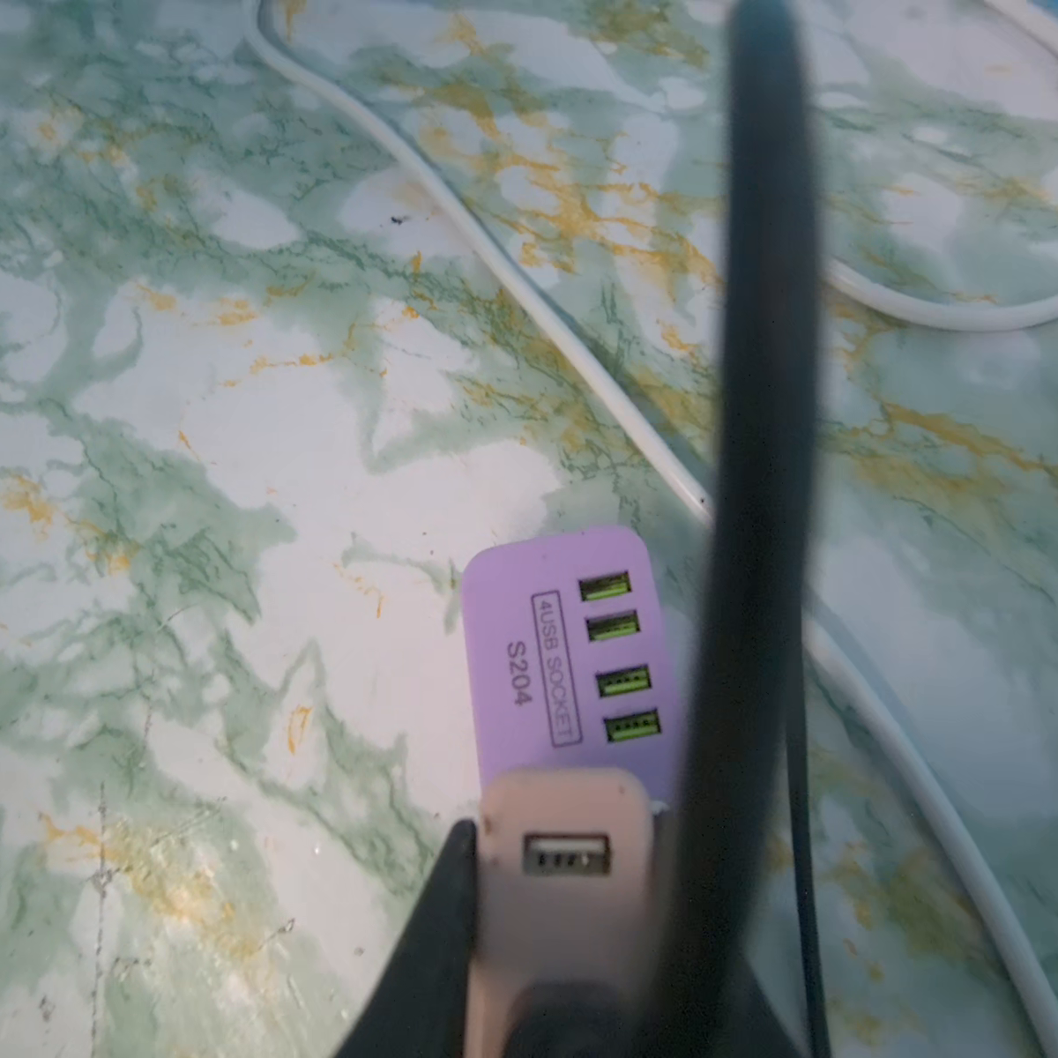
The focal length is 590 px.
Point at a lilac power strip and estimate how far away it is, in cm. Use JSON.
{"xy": [571, 677], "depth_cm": 13.7}
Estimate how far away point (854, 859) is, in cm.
15.1
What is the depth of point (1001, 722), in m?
0.16
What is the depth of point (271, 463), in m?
0.20
